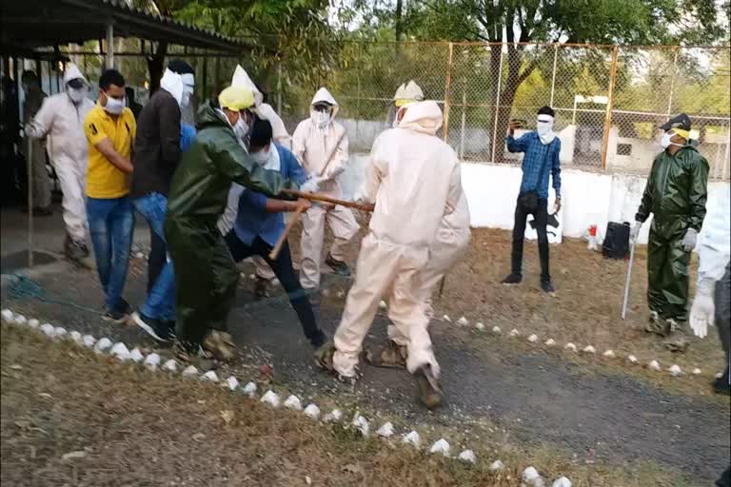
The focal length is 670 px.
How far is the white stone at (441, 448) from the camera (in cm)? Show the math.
Endpoints: (429, 449), (450, 449)
Actual size ≈ 9.9 cm
Size in pixels = 450 - 429 = 21 px
Distance from the camera = focal length × actual size / size in pixels = 670 × 9.9 / 21 = 315.9 cm
